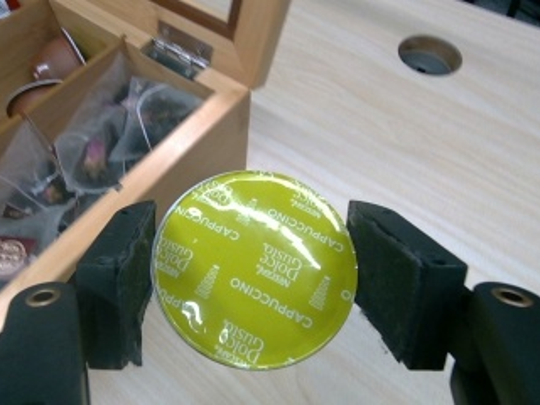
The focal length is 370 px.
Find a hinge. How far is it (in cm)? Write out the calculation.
Position in the image: (176, 49)
Edges: (170, 68), (188, 34)
Apparent span = sqrt((188 - 170)^2 + (68 - 34)^2) = 38 px
True span: about 2.0 cm
Depth = focal length * true span / apparent span = 370 * 2.0 / 38 = 19.5 cm
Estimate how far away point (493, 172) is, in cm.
24.1
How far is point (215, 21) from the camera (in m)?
0.180
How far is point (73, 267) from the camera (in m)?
0.141
